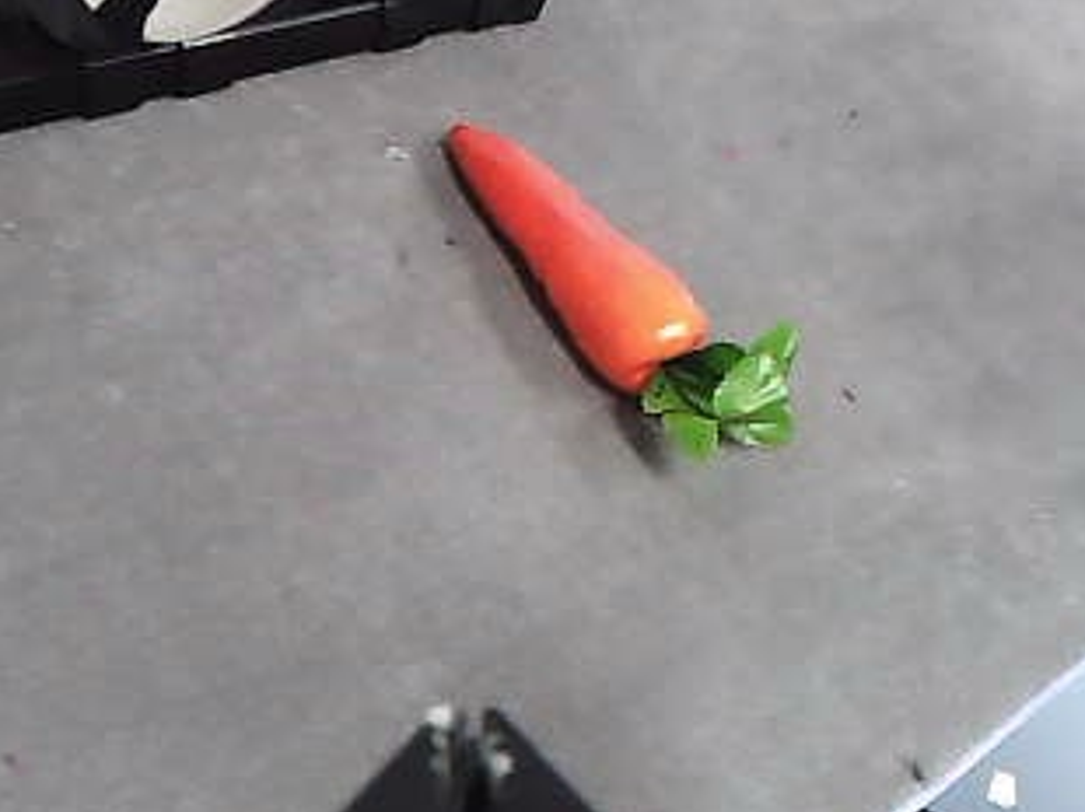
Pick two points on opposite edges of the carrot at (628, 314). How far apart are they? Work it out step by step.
Actual size: about 13.5 cm
Edge pixels: (491, 223), (794, 425)
Apparent size = sqrt((794 - 491)^2 + (425 - 223)^2) = 364 px
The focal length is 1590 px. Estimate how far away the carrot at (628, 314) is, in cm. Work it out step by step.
Depth = focal length * actual size / apparent size = 1590 * 13.5 / 364 = 59.0 cm
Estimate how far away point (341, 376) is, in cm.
53.2
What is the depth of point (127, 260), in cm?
53.1
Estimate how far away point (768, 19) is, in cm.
76.7
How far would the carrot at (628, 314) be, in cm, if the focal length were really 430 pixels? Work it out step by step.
Depth = focal length * actual size / apparent size = 430 * 13.5 / 364 = 15.9 cm
